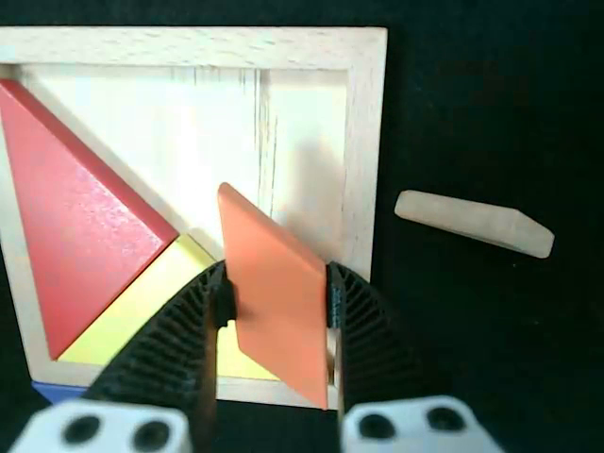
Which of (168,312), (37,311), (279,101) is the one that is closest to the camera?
(168,312)

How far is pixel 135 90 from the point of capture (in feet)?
0.419

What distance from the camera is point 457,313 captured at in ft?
0.457

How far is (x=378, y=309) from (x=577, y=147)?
0.239 feet

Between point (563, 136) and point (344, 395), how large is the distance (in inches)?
3.69

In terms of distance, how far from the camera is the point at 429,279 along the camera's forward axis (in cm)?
13.7

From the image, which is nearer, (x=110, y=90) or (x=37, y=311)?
(x=110, y=90)

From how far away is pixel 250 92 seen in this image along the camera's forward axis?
124 millimetres

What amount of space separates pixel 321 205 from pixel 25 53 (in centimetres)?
9.8

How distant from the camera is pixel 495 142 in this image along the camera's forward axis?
122 millimetres

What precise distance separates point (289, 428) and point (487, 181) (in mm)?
113

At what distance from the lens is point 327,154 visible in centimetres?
12.7

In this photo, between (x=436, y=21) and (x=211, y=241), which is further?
(x=211, y=241)

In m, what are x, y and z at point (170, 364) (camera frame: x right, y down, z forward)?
(-0.026, 0.030, 0.090)

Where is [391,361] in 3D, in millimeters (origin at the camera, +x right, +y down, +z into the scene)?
(20, 30, 90)

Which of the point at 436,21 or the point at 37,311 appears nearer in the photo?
the point at 436,21

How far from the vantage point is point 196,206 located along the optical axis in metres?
0.137

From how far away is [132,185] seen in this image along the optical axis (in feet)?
0.449

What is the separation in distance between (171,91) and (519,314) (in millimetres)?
128

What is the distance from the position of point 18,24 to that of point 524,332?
7.21 inches

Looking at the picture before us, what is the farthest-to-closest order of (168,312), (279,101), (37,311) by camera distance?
(37,311)
(279,101)
(168,312)

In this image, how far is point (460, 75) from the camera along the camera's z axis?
0.118m

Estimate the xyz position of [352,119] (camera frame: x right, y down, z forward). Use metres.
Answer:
(0.016, -0.028, 0.121)
